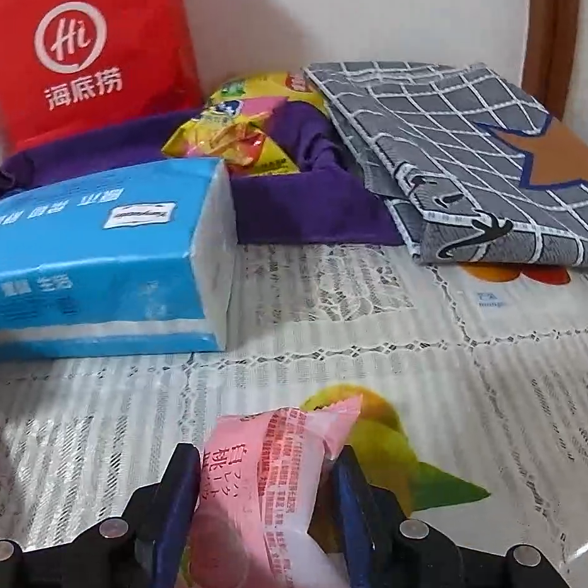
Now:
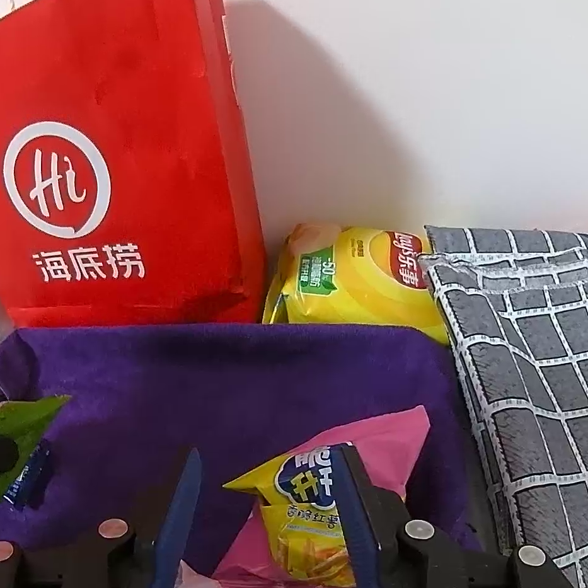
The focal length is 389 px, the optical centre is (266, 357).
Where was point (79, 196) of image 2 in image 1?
[85, 43]
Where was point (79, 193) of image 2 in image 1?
[85, 41]
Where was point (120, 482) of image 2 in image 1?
hidden
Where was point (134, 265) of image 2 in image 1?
[115, 82]
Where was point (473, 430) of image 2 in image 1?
[335, 126]
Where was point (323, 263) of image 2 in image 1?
[238, 84]
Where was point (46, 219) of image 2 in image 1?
[60, 62]
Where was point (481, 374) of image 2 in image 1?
[330, 90]
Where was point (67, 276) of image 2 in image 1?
[67, 101]
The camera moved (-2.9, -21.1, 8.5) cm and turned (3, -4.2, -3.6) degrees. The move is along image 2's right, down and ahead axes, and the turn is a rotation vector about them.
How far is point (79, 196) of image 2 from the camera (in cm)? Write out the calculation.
Same point in image 1: (85, 43)
Lens distortion: too large to triangulate
Depth ≈ 20.2 cm
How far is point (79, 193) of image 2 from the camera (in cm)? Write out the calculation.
Same point in image 1: (85, 41)
Lens distortion: too large to triangulate
Depth ≈ 20.1 cm
